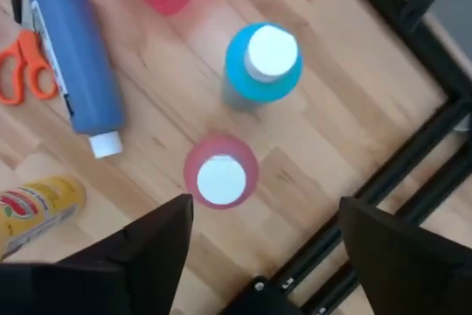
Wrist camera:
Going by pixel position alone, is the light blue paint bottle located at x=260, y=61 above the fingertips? yes
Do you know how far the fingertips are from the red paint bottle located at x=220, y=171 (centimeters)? 5.1
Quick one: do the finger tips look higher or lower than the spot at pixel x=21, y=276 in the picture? higher
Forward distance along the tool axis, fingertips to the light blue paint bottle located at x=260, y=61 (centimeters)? 6.4
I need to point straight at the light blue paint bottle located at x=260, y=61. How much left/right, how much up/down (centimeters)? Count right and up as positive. [-0.1, +5.1]
